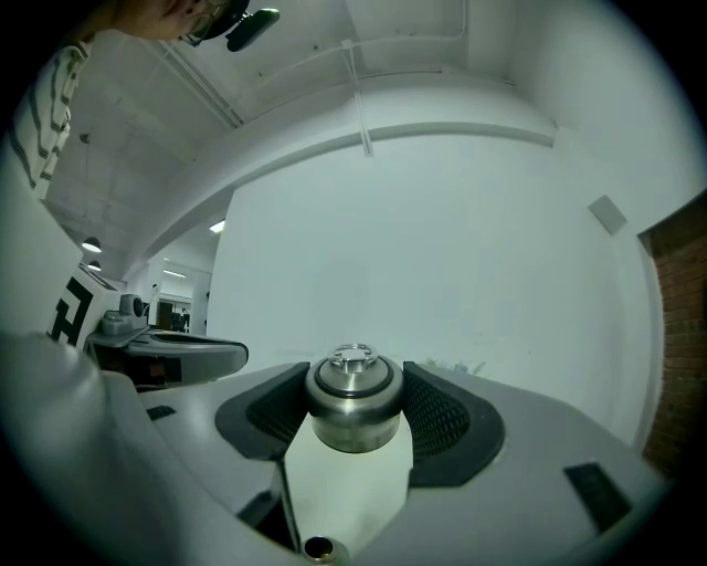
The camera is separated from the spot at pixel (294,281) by 0.668 meters.
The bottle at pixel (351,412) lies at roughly 0.077 meters from the camera.
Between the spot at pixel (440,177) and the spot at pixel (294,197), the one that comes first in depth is the spot at pixel (440,177).
